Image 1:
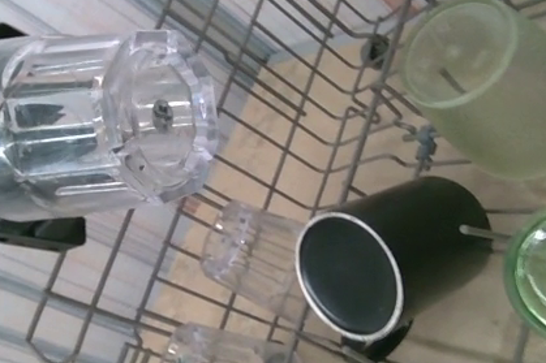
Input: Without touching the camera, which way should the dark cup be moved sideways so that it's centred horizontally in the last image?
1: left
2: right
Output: 1
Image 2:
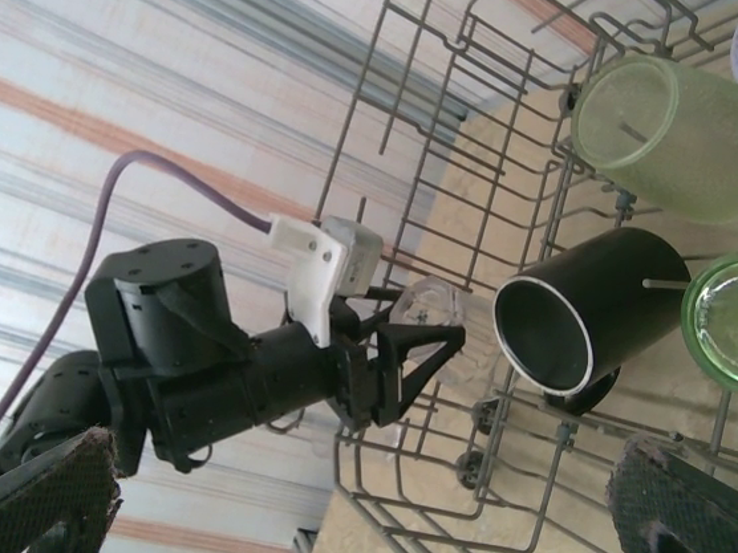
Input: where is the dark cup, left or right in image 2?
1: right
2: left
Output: 1
